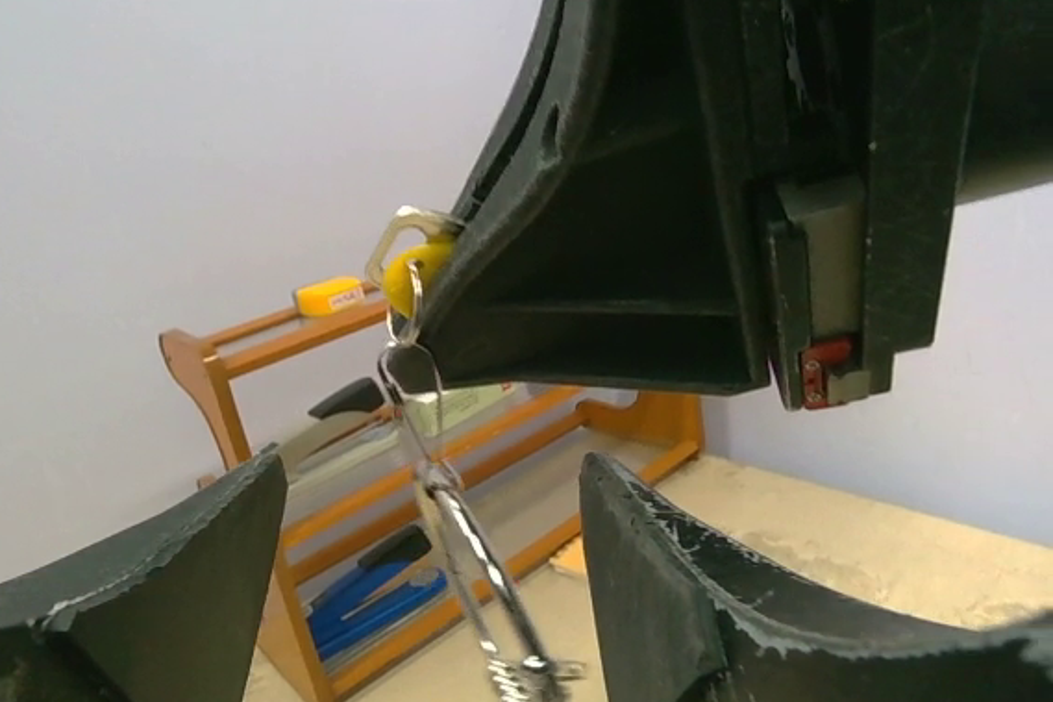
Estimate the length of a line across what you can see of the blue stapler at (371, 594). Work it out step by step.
Real size ≈ 5.8 cm
Edges: (356, 568), (389, 623)
Size in pixels = √((389 - 356)² + (623 - 568)²) = 64 px
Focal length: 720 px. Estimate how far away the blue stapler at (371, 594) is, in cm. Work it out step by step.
Distance = focal length · real size / size in pixels = 720 · 5.8 / 64 = 65.2 cm
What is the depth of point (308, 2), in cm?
68.2
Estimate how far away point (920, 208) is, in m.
0.09
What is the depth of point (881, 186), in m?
0.09
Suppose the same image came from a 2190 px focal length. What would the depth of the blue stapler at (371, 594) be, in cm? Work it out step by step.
Distance = focal length · real size / size in pixels = 2190 · 5.8 / 64 = 198.5 cm
